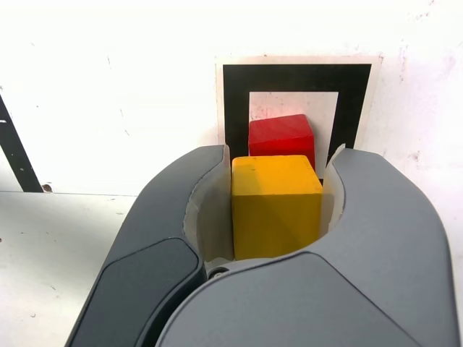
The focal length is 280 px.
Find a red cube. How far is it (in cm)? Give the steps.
Pixel: (281, 134)
Edges: (248, 142), (314, 142)
Apparent span = 314 - 248 = 66 px
True span: about 4.0 cm
Depth = focal length * true span / apparent span = 280 * 4.0 / 66 = 17.0 cm
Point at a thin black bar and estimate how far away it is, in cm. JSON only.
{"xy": [14, 148], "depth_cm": 23.6}
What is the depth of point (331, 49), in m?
0.181
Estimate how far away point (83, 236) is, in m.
0.283
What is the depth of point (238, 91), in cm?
19.9
